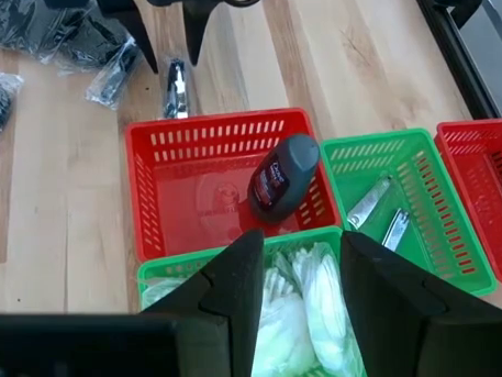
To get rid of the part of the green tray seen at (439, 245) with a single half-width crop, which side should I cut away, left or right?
Right.

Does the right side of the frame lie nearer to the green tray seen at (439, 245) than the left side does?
Yes.

